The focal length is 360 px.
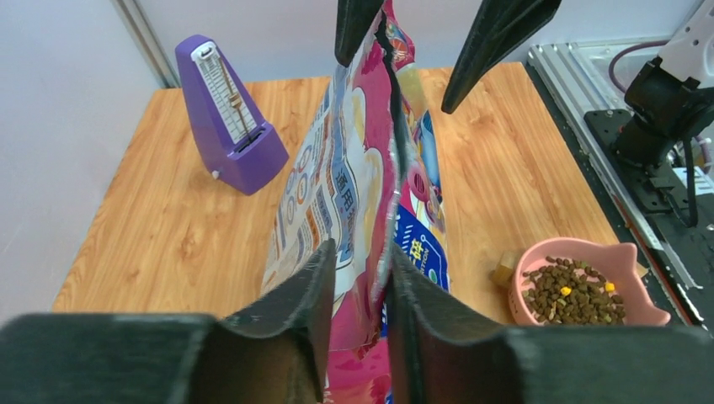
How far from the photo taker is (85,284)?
17.93 inches

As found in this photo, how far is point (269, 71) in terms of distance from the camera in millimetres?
729

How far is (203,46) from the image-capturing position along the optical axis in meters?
0.41

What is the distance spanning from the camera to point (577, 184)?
50.9 centimetres

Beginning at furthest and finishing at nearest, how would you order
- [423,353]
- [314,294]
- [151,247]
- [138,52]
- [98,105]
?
[138,52] > [98,105] > [151,247] > [314,294] > [423,353]

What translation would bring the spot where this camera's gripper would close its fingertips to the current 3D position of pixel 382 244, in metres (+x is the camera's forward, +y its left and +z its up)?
(-0.016, -0.008, 0.003)

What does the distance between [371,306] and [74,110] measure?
0.57 m

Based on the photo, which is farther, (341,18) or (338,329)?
(341,18)

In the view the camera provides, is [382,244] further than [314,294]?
Yes

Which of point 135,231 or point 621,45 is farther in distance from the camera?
point 621,45

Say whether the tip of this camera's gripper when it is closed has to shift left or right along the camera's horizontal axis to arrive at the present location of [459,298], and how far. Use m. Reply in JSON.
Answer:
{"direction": "right", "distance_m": 0.112}

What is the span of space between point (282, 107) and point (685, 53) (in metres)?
0.56

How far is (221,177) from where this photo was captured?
0.54 meters

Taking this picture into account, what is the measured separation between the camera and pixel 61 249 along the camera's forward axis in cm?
46.1

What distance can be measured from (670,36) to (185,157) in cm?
95.5

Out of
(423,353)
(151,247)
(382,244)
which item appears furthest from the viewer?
(151,247)

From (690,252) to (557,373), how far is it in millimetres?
558

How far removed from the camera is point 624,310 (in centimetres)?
37.4

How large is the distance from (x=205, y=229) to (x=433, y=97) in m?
0.43

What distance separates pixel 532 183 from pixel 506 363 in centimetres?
53.2

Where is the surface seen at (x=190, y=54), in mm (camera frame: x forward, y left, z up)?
(399, 191, 167)

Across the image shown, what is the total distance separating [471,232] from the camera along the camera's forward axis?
0.47m

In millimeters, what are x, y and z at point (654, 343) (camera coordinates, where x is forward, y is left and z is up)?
(33, -27, -13)

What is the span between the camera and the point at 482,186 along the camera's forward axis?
0.52m

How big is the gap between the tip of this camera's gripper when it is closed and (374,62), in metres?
0.09

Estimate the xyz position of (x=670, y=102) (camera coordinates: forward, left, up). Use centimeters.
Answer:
(42.0, -35.9, 12.1)

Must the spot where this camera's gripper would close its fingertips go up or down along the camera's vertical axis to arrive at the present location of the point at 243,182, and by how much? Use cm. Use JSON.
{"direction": "up", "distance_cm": 5.0}
